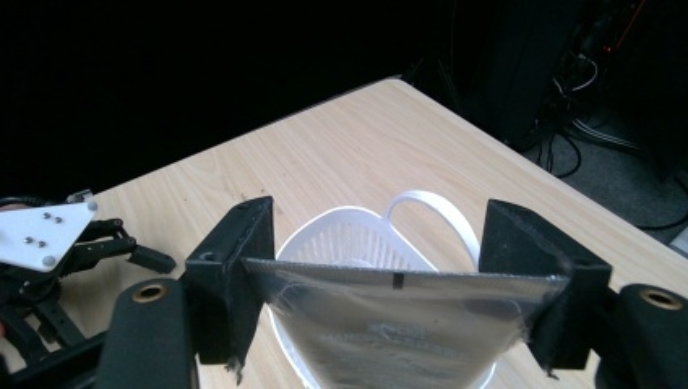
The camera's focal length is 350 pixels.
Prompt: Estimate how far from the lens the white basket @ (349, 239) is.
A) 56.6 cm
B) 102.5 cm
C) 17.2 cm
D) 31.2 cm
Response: D

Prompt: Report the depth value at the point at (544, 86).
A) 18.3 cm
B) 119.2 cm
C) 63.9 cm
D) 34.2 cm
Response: B

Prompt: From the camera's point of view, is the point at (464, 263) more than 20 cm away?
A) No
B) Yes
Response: B

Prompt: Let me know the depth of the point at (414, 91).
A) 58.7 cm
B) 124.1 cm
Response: A

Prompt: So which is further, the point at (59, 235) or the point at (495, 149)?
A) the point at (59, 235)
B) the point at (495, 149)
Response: B

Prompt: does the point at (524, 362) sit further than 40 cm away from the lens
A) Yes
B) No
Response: B

